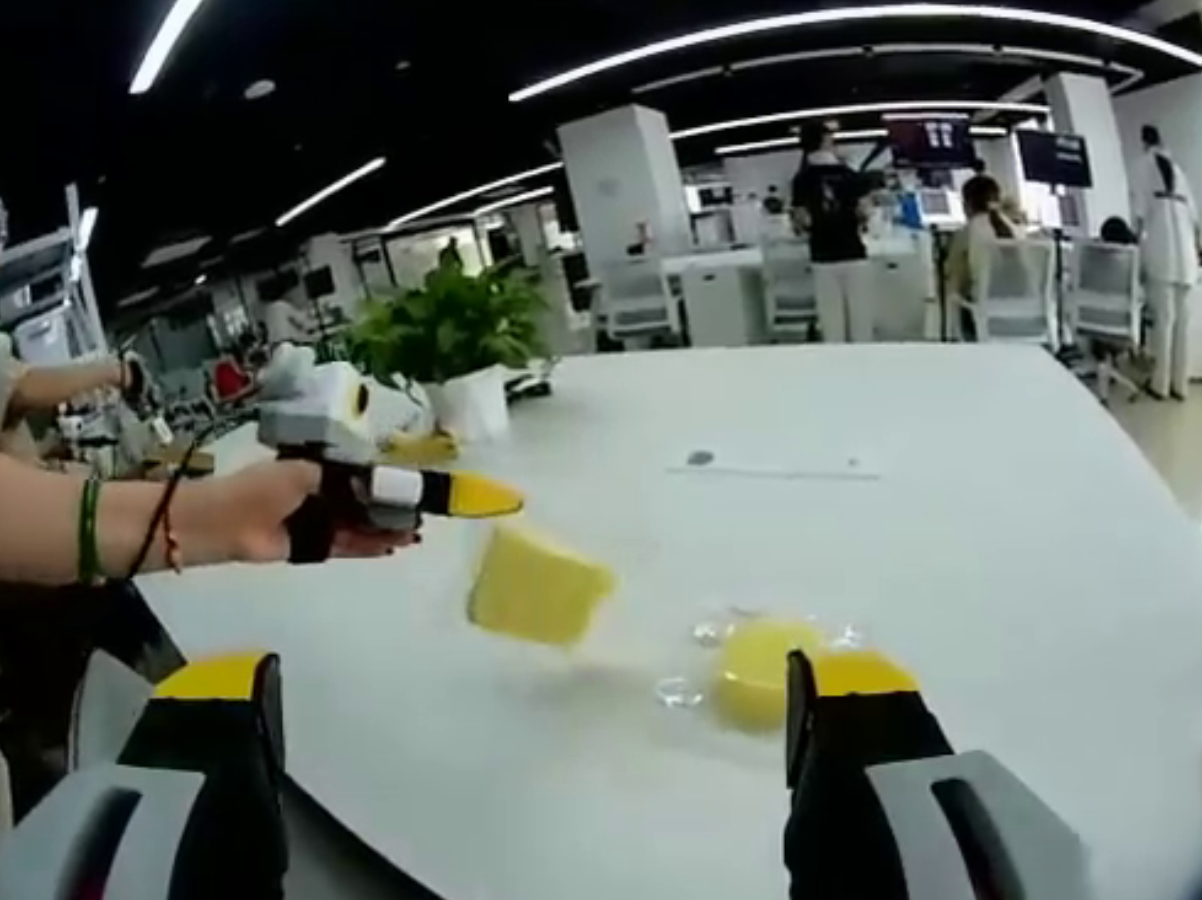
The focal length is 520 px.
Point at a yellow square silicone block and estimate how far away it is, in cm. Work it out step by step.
Location: (537, 584)
Endpoints: (478, 563), (592, 621)
Span in pixels = √((592 − 478)² + (621 − 563)²) = 128 px
Physical span ≈ 8.7 cm
Distance = focal length × physical span ÷ span in pixels = 520 × 8.7 ÷ 128 = 35.3 cm
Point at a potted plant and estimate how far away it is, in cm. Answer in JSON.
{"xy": [455, 330], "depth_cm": 85.7}
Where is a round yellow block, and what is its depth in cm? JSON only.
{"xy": [750, 670], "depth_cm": 30.3}
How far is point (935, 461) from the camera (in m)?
0.513
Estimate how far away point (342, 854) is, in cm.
25.8
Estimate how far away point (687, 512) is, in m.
0.582
